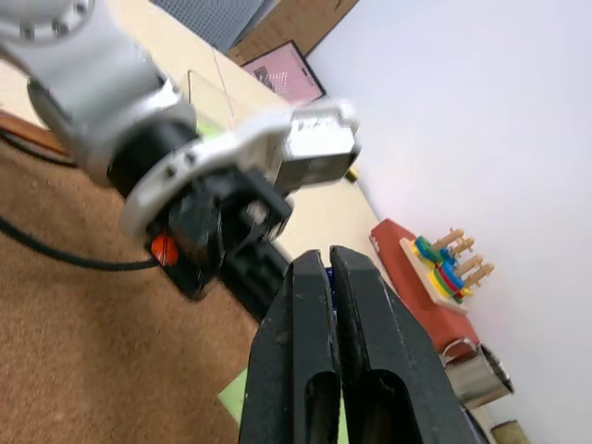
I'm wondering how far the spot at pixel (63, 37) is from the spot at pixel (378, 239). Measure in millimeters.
Estimated: 601 millimeters.
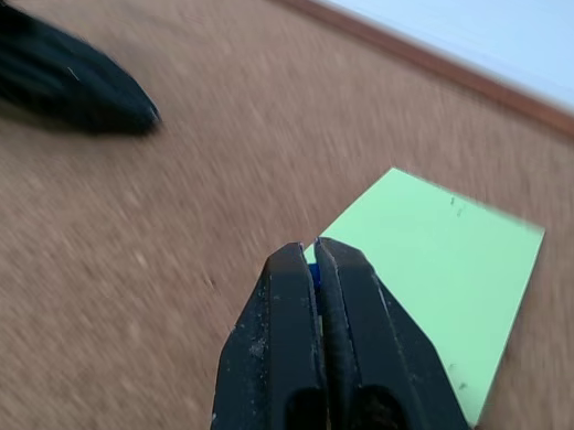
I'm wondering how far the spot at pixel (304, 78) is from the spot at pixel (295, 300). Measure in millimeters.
Estimated: 144 millimeters.
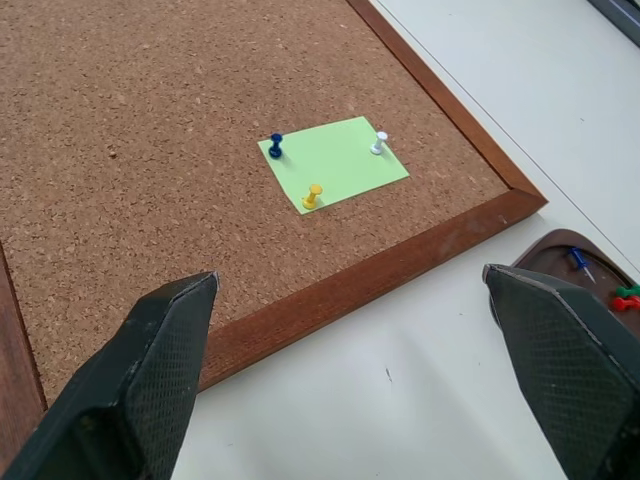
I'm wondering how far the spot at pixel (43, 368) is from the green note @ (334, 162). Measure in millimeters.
Estimated: 166 millimeters.
